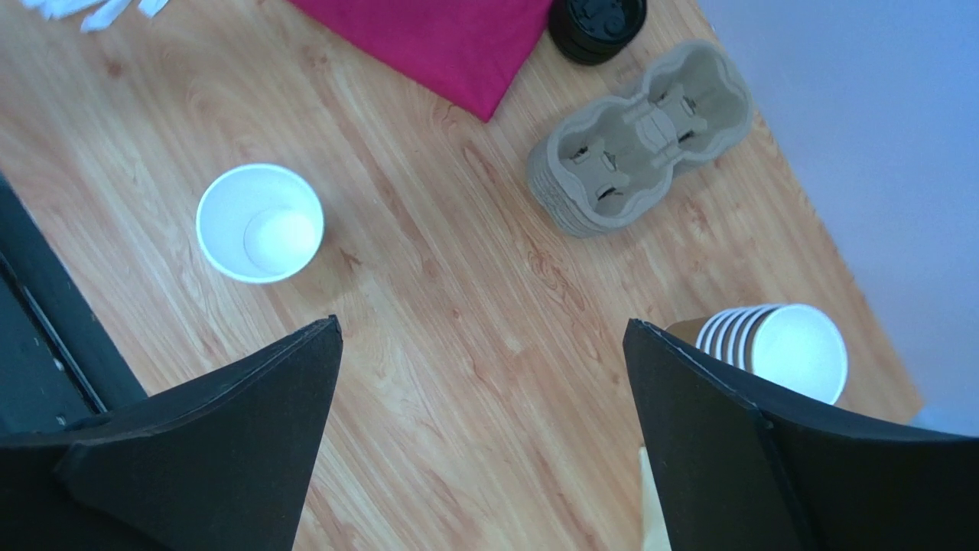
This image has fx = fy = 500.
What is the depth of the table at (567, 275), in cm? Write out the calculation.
Physical span ≈ 81.9 cm
Edge pixels: (71, 275), (851, 275)
Span in pixels = 851 - 71 = 780 px
Depth = focal length × physical span / span in pixels = 500 × 81.9 / 780 = 52.5 cm
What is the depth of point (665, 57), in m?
0.445
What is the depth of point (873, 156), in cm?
50.8
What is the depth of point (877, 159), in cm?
50.5
